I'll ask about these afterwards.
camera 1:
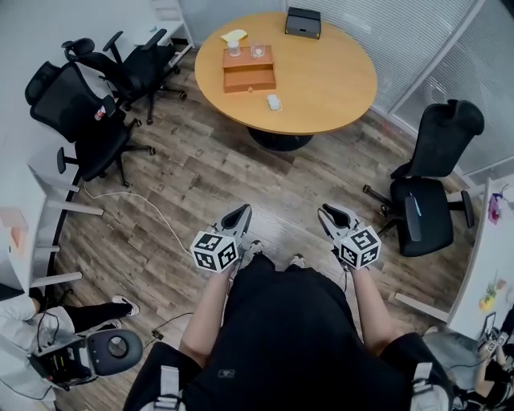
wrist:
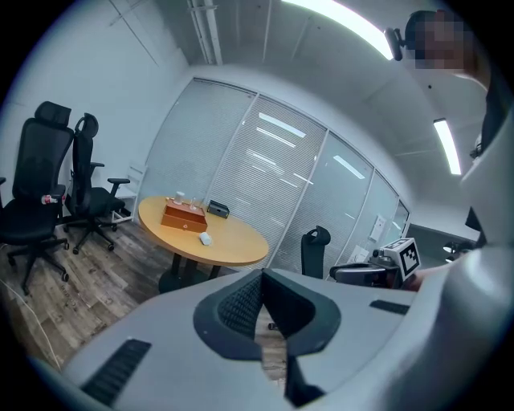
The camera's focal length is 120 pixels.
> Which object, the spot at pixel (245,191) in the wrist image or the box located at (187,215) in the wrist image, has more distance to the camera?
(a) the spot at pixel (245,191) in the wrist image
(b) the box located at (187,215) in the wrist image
(a)
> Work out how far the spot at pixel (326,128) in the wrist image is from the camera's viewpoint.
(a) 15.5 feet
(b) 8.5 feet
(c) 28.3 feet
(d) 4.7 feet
(d)
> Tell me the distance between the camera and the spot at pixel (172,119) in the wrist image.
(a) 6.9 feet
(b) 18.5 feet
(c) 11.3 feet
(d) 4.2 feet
(d)
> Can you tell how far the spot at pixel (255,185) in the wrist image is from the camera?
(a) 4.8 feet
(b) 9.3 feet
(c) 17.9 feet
(a)
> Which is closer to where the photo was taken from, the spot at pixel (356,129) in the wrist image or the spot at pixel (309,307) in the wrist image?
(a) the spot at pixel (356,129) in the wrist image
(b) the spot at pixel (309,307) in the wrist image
(b)
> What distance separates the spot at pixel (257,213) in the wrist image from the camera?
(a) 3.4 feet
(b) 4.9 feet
(b)
